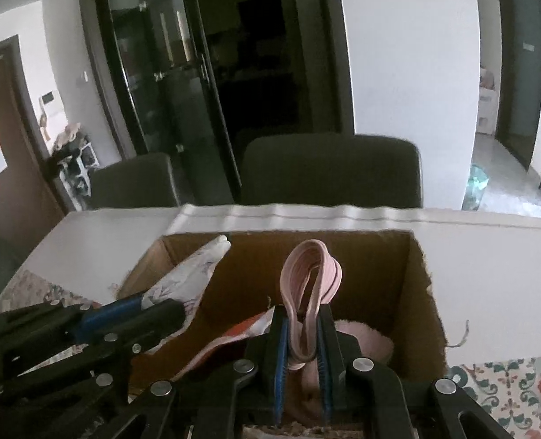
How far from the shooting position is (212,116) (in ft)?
4.823

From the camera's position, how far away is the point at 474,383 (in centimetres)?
18.6

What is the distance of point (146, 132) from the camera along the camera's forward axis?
5.583 ft

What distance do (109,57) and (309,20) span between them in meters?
1.314

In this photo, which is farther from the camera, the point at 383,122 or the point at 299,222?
the point at 383,122

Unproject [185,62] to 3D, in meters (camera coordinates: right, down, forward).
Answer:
(-0.507, -0.901, 1.318)

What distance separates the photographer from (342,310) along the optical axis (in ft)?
0.832

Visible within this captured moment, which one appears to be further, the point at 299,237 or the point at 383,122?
the point at 383,122

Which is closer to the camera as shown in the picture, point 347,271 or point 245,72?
point 347,271

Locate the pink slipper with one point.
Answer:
[310,277]

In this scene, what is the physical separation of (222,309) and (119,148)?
6.059ft

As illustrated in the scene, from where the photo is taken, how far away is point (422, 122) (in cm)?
104.2

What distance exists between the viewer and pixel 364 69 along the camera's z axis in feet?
3.253

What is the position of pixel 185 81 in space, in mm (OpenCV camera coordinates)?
(-511, -810, 1394)

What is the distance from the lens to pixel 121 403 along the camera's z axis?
70mm

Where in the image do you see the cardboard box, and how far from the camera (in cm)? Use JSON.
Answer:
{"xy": [424, 290], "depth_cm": 14.9}

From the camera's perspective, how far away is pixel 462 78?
2.769ft

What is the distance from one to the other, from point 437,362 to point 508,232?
15.69 inches

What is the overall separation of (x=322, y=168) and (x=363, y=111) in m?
0.786
